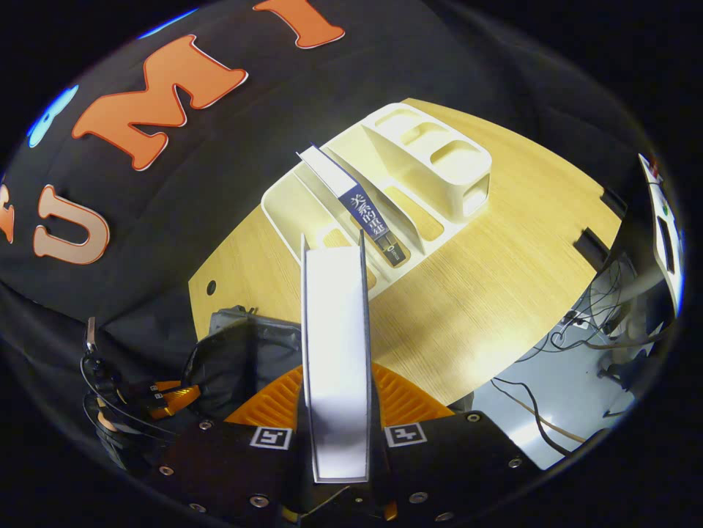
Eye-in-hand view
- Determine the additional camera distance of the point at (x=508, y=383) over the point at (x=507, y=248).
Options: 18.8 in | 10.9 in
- 18.8 in
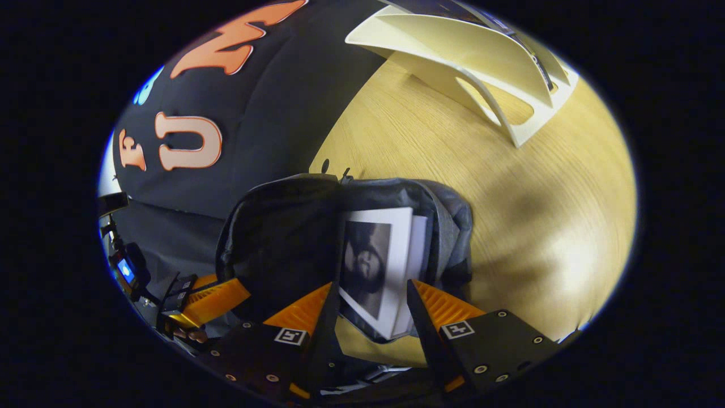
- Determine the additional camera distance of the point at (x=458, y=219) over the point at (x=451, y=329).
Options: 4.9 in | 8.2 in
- 4.9 in
